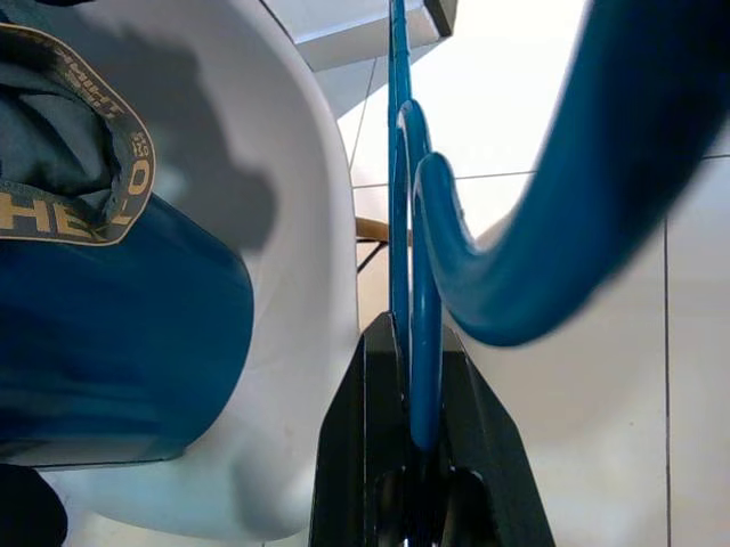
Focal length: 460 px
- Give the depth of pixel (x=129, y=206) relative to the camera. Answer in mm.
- Roughly 246 millimeters from the viewpoint.
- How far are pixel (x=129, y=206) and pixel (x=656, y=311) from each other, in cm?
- Best guess: 62.7 centimeters.
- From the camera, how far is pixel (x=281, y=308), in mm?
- Roughly 392 millimeters from the viewpoint.
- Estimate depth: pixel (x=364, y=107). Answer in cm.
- Close to 100.6 centimeters.
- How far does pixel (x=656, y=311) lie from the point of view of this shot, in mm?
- About 609 millimeters from the camera.
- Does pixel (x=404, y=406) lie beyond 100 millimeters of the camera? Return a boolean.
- false
